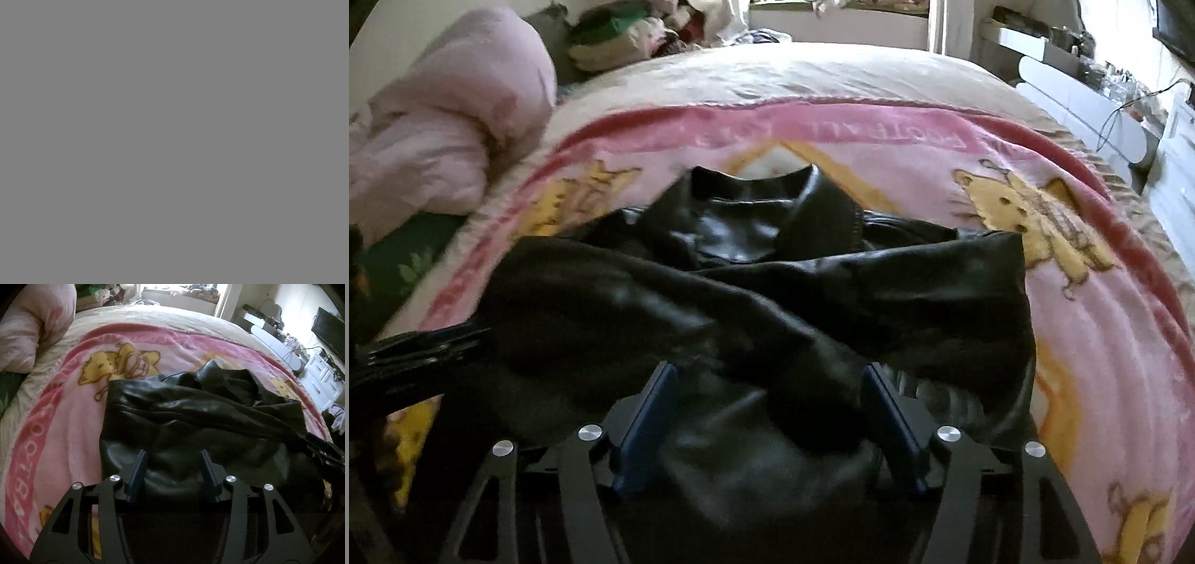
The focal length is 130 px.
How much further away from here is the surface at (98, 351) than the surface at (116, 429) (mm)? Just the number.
153
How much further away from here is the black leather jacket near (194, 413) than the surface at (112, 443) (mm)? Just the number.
27
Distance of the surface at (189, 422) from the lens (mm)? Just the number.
160
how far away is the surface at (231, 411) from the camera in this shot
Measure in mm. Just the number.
178
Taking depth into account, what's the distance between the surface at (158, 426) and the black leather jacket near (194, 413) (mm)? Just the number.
47
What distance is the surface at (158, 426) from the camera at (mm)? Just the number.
152
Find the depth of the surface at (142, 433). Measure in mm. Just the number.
144
